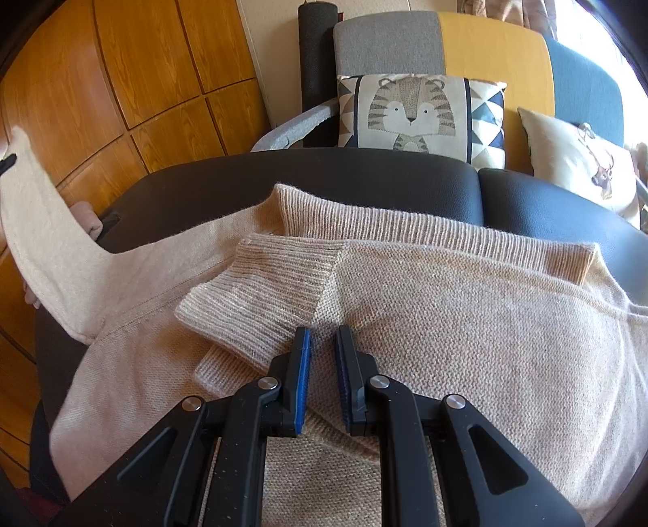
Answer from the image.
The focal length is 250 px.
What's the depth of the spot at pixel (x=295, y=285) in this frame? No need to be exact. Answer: It's about 0.14 meters away.
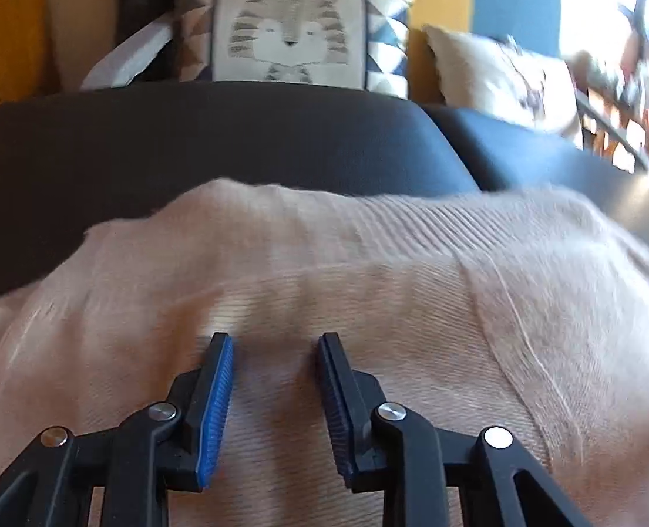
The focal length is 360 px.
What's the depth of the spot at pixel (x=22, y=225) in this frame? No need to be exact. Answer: It's about 0.18 meters away.
